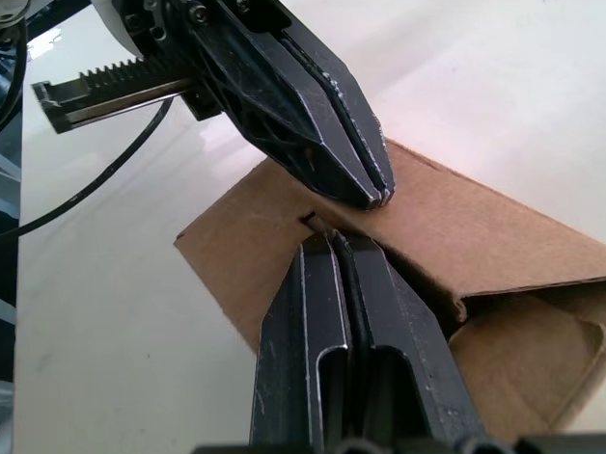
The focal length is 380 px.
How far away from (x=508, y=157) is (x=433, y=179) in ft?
0.288

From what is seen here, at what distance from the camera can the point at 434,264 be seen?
8.5cm

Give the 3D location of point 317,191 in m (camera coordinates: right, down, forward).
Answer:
(0.004, -0.010, 0.104)

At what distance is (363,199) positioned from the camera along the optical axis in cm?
9.5

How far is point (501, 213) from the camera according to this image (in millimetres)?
91

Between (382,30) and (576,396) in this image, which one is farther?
(382,30)

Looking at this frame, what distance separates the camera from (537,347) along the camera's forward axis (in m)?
0.074

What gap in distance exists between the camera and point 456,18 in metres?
0.236

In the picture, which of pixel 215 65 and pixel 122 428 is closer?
pixel 215 65

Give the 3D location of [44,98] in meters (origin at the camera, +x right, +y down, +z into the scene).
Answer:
(-0.072, -0.036, 0.105)

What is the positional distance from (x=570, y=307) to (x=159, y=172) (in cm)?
22.9

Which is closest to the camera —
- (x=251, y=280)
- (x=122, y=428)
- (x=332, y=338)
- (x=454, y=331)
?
(x=332, y=338)

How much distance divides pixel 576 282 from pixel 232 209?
9.5cm

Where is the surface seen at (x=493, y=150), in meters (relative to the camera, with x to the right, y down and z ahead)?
(0.087, -0.035, 0.172)

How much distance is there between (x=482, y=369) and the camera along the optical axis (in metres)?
0.075

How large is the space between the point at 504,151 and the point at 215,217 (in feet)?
0.432

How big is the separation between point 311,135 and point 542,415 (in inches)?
2.90

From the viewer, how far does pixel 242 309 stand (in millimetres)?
105

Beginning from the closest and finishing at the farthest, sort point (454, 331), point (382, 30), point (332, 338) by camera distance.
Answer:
point (332, 338) < point (454, 331) < point (382, 30)

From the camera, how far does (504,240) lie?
3.35 inches

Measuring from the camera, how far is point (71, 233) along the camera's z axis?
236 mm

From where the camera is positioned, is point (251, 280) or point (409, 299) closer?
point (409, 299)

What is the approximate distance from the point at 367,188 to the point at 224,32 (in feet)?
0.190
